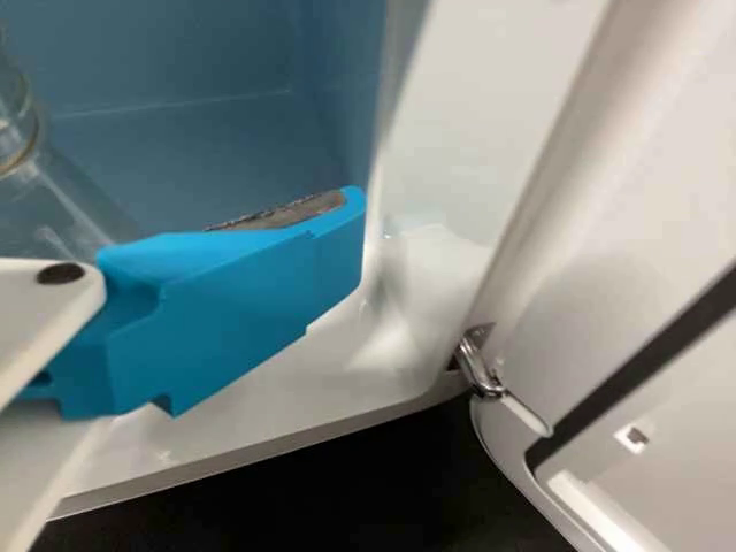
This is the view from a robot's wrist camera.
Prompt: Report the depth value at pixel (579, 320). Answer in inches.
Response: The camera is 5.4 inches from pixel (579, 320).

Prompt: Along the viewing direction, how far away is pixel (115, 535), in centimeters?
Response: The depth is 19.9 centimeters.

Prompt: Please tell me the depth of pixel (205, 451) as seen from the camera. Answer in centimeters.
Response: I'd estimate 19.4 centimeters.

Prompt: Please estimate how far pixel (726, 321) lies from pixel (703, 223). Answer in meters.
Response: approx 0.023 meters

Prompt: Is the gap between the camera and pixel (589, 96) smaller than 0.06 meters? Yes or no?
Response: No.

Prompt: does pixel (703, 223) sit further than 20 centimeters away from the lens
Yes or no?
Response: No.

